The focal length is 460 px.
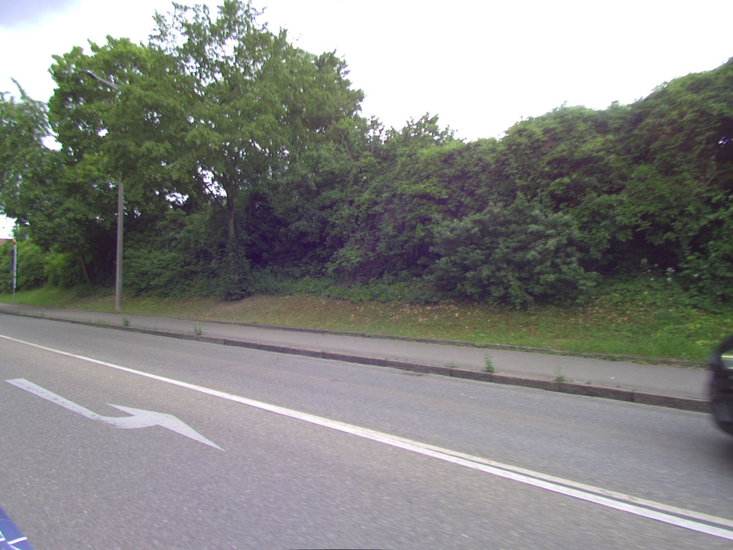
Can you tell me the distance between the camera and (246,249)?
62.7 feet

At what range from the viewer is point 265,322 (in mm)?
15246

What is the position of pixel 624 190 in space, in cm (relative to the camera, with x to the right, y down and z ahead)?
(643, -206, 1179)

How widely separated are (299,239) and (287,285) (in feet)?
6.22

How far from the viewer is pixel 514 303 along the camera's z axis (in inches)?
475

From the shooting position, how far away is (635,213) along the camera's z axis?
1031 cm

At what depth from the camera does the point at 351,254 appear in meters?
15.7

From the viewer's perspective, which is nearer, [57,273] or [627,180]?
[627,180]

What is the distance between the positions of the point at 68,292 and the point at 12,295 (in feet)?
34.1

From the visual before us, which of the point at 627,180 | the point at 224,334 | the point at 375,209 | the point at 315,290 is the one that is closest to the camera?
the point at 627,180

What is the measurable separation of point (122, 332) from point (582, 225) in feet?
46.6

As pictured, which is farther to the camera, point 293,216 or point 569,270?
point 293,216

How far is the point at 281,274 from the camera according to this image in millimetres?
19059

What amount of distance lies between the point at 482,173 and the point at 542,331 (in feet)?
15.3

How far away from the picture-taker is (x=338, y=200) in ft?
56.1

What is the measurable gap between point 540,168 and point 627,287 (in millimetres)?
3479

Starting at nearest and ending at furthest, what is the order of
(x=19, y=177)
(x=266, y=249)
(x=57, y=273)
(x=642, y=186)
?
(x=642, y=186) → (x=266, y=249) → (x=19, y=177) → (x=57, y=273)

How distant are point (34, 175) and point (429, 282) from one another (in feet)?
76.7

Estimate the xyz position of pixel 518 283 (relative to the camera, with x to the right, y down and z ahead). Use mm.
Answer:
(3795, 217, 11665)

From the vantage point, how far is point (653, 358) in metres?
8.38

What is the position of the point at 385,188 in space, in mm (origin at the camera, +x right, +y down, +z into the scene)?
(639, -2852, 15524)

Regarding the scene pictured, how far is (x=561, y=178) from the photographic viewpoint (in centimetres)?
1178
